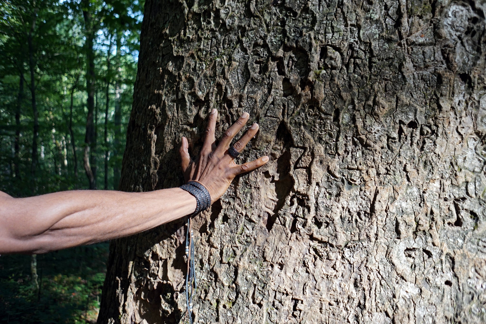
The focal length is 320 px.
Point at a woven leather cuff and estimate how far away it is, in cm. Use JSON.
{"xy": [198, 195], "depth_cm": 63.3}
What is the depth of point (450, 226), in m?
0.580
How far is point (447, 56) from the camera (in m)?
0.572
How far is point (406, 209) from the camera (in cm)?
58.8
